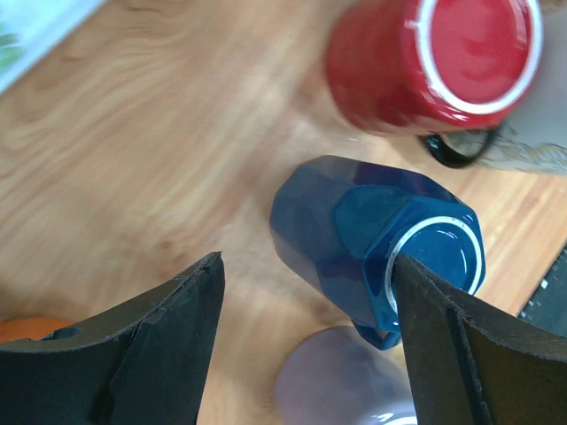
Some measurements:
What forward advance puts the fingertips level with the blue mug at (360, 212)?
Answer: 2.4 centimeters
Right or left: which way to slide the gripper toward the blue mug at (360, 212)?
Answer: Right
